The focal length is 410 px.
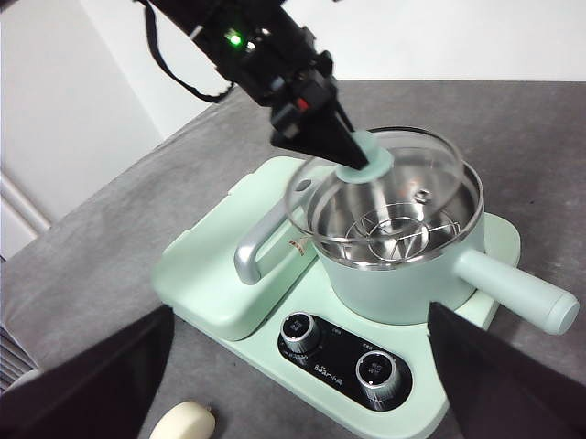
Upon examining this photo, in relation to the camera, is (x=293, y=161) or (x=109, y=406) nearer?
(x=109, y=406)

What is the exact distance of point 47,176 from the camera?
4.567ft

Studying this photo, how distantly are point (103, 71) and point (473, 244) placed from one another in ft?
4.788

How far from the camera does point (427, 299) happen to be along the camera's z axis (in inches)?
13.63

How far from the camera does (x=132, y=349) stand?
9.7cm

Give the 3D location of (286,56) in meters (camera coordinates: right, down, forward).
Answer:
(-0.010, -0.115, 0.293)

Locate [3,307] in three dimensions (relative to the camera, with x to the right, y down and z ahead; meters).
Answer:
(-0.492, 0.149, 0.685)

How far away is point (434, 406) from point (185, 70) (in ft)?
3.894

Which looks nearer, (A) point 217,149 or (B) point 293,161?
(B) point 293,161

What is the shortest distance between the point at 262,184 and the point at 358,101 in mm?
372

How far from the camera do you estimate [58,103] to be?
4.441 ft

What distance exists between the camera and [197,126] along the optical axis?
995 mm

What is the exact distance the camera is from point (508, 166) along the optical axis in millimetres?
559

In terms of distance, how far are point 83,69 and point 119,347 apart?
1542 mm

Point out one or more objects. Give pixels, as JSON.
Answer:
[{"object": "steel wire rack", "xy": [398, 234]}]

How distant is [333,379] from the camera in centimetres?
35.4

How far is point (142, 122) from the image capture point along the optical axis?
1573mm
